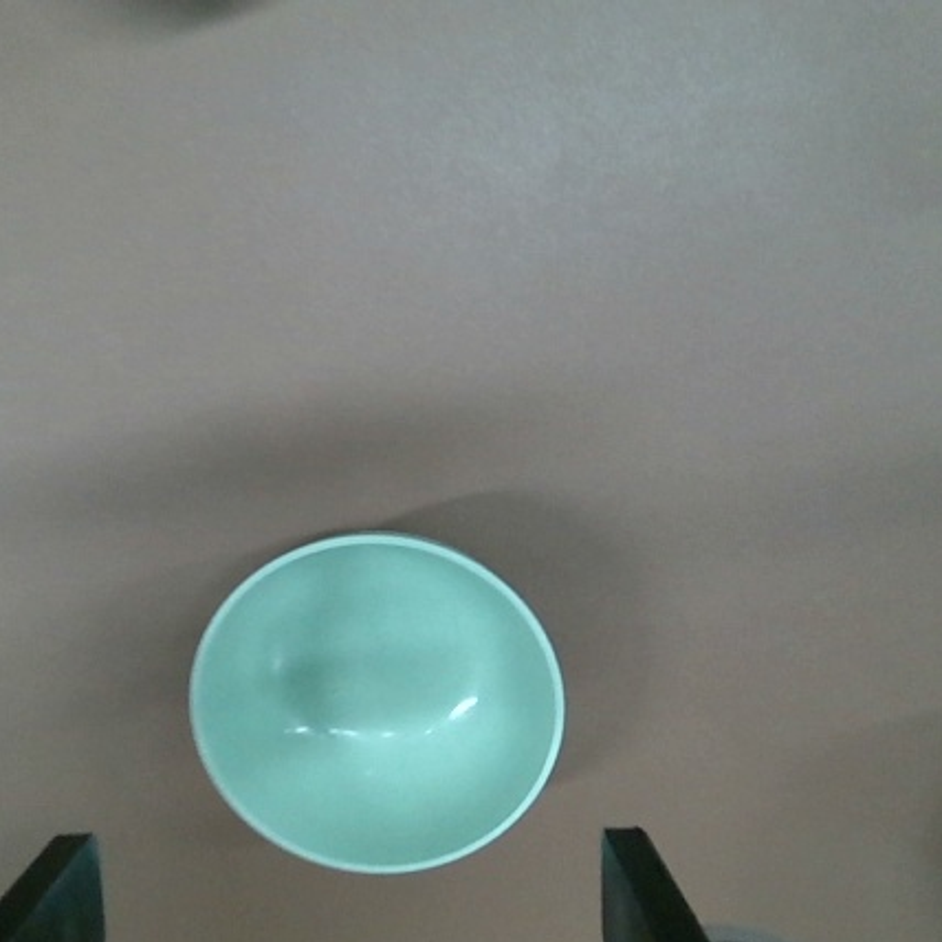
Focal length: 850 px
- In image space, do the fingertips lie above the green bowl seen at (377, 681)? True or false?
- false
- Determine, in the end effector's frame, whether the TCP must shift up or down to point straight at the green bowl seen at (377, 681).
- down
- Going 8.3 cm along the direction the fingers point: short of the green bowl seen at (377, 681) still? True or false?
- true
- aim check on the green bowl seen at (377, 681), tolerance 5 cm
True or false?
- true
